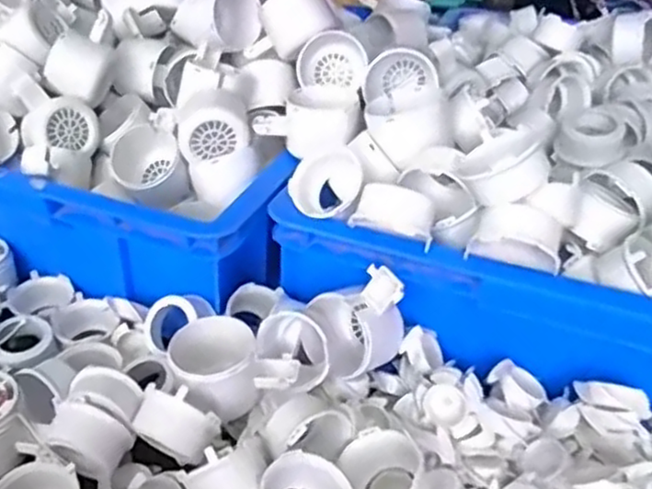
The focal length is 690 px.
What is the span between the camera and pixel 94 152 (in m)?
0.586

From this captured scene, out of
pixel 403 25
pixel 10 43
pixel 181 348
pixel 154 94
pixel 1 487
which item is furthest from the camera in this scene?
pixel 403 25

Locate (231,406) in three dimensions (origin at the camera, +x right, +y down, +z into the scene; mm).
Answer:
(-62, 105, 447)

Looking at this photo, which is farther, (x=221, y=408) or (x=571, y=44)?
(x=571, y=44)

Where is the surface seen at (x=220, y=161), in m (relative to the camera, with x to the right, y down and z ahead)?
(-0.085, -0.067, 0.550)

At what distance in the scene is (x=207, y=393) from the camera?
0.434 m

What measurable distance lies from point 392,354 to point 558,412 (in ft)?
0.360

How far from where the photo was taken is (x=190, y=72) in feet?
1.887

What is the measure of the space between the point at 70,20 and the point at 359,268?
0.359m

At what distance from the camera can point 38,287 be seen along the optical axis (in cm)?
57.6

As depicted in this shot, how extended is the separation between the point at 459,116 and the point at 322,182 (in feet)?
0.380

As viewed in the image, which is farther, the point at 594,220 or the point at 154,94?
the point at 154,94

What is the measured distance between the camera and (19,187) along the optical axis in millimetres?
514

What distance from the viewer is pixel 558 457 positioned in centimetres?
44.0

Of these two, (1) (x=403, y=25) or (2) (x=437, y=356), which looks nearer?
(2) (x=437, y=356)

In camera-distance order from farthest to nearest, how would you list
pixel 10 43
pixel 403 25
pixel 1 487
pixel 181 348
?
pixel 403 25 → pixel 10 43 → pixel 181 348 → pixel 1 487

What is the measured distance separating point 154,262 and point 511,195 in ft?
0.845

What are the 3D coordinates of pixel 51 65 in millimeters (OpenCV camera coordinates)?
(-232, -152, 565)

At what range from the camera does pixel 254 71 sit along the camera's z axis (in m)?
0.616

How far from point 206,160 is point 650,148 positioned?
38.5 cm

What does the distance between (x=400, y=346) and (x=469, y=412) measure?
0.062 metres

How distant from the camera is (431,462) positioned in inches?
17.96

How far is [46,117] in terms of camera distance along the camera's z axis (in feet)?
1.823
